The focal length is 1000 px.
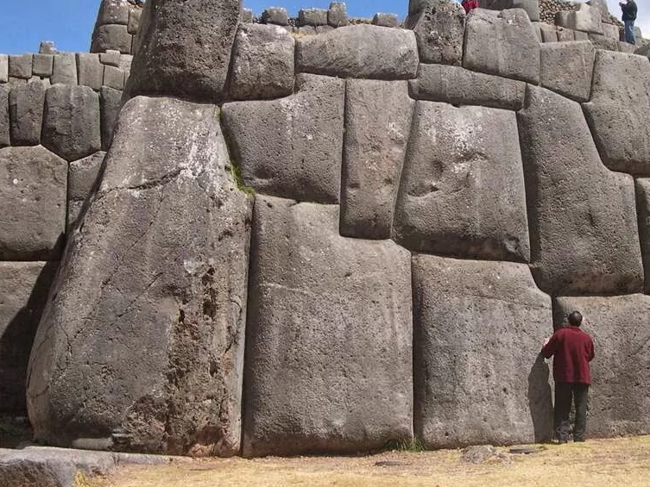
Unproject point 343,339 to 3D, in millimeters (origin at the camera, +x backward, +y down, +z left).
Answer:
(-7266, 692, -139)

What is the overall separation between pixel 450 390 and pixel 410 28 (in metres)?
3.12

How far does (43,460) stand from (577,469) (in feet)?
10.5

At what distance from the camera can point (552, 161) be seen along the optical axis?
825 cm

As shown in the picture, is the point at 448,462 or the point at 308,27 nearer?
the point at 448,462

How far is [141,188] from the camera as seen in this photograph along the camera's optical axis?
23.5 ft

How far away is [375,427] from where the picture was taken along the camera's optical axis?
723 cm

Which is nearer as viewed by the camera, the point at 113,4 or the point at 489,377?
the point at 489,377

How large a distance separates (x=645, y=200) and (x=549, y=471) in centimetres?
326

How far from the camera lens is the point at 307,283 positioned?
7282mm

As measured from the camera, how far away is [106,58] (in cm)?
1692

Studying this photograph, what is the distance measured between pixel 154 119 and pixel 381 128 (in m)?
1.76

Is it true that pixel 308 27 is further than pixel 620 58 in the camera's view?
Yes

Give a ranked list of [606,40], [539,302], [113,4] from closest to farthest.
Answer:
[539,302] → [606,40] → [113,4]

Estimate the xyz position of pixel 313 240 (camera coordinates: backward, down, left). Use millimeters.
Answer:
(-7399, -26, 82)

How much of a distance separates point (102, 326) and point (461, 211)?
2.91 meters

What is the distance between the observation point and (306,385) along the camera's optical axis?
7.13 metres

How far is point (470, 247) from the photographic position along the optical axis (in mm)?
7893

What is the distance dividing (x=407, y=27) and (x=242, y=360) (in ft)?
11.3

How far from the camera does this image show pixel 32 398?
6.95m

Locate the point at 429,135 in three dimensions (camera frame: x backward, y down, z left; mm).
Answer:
(-7953, -865, -838)

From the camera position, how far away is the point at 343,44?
7.91 m

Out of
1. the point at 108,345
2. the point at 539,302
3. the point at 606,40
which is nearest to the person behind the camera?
the point at 108,345
